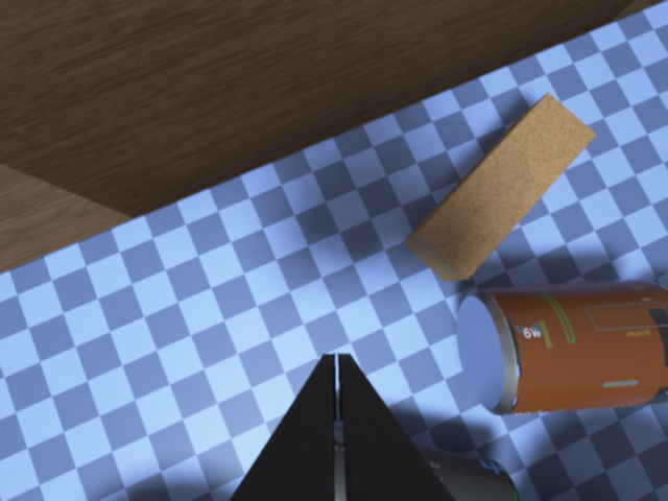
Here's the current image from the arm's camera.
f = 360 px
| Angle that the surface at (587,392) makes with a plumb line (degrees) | 56 |
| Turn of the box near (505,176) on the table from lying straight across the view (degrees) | 47 |
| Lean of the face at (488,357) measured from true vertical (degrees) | 0 |
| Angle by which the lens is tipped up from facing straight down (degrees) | 7 |
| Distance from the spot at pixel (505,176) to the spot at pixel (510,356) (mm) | 111 |
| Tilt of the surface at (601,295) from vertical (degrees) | 38 |
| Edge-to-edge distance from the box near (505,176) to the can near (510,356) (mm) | 9 |
